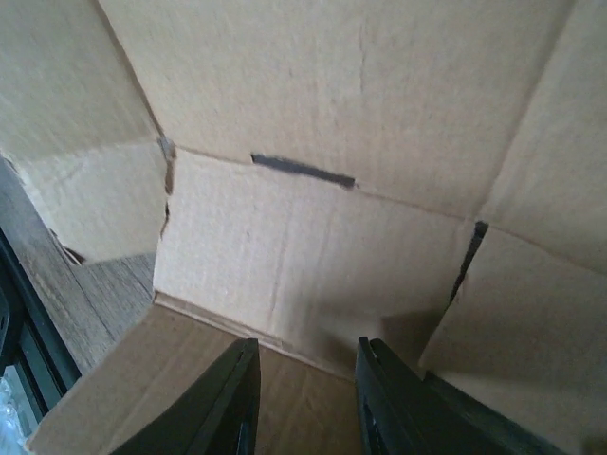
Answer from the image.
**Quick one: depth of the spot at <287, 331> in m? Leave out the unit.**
0.104

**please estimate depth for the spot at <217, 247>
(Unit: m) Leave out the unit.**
0.113

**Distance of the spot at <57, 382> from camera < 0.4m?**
yes

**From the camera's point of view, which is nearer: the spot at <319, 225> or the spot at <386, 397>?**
spot at <386, 397>

